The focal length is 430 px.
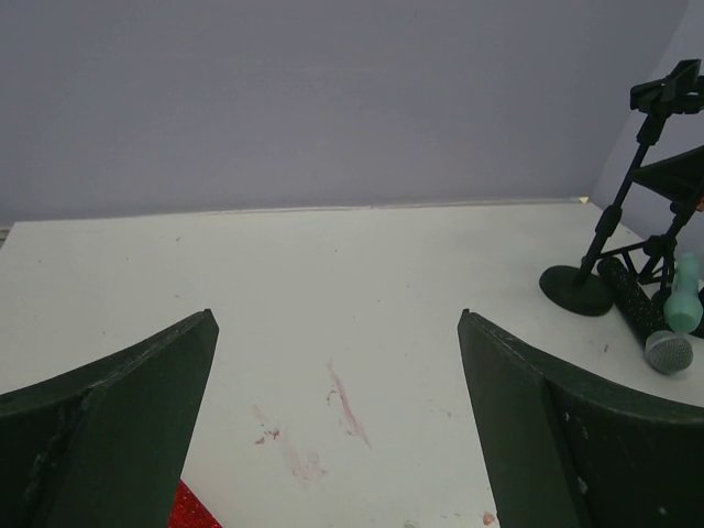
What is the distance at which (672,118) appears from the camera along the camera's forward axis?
823 millimetres

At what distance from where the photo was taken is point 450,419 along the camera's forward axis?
0.458 meters

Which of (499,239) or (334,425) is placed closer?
(334,425)

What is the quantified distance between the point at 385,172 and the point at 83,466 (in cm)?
75.3

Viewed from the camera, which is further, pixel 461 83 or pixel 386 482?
pixel 461 83

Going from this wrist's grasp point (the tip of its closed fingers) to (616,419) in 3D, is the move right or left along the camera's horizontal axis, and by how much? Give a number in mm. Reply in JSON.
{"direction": "right", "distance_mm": 44}

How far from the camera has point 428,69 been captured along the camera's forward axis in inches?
27.48

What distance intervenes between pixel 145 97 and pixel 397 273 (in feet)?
1.431

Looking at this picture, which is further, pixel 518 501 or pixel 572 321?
pixel 572 321

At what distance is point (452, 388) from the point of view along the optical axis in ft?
1.613

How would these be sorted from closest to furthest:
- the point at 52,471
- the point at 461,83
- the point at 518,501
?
the point at 52,471 → the point at 518,501 → the point at 461,83

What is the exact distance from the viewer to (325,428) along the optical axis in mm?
429

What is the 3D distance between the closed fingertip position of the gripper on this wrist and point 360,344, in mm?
385

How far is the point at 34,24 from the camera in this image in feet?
1.670

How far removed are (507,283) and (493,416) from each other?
1.955 ft

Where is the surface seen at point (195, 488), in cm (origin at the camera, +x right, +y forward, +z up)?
(-13.6, 36.5, -18.8)

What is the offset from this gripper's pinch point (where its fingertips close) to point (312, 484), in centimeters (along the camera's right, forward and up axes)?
(-3.1, 23.3, -17.3)

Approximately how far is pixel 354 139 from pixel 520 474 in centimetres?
69.1

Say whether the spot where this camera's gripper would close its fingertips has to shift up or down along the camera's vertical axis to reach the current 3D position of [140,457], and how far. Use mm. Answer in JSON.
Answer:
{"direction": "down", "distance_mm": 24}

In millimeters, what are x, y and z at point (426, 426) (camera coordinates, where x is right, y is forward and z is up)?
(74, 448, -164)

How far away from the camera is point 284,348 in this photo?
0.505 metres

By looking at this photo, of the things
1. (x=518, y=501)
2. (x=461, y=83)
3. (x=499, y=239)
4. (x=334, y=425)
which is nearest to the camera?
(x=518, y=501)

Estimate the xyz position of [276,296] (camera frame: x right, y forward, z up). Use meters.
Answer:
(-0.104, 0.574, -0.036)

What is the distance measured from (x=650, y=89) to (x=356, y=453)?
21.32 inches

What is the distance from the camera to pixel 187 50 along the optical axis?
575 mm

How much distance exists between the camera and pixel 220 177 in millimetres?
699

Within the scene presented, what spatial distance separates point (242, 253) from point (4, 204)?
0.349 metres
